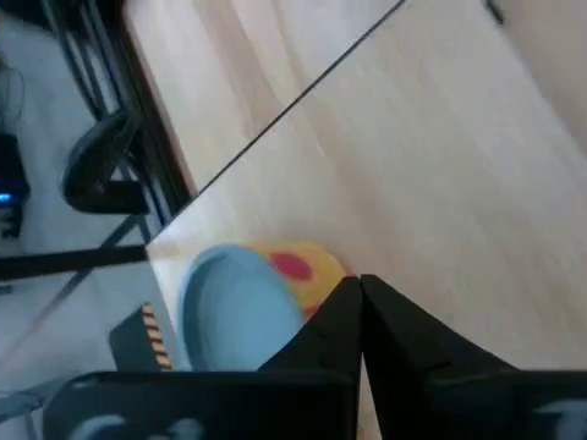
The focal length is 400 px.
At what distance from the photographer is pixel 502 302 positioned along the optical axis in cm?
10.6

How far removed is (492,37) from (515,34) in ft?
0.157

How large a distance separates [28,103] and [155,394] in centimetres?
306.8

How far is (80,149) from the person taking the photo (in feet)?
0.922

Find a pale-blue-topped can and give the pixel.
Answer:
[241, 304]

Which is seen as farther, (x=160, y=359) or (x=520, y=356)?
(x=160, y=359)

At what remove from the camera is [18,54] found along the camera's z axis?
258.4cm

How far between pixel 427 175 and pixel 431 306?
1.60 inches

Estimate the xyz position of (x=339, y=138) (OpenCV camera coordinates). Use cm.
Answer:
(1.6, -2.8, 13.8)

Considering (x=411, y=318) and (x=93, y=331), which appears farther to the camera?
(x=93, y=331)

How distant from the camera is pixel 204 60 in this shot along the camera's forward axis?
254mm

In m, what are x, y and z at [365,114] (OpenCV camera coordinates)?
(0.024, -0.035, 0.130)

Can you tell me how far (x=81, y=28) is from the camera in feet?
1.007

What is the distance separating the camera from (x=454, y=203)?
0.113m

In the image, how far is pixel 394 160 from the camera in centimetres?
12.5

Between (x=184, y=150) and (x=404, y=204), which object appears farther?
(x=184, y=150)

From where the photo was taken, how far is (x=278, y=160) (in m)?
0.157

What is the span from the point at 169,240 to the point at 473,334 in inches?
6.00
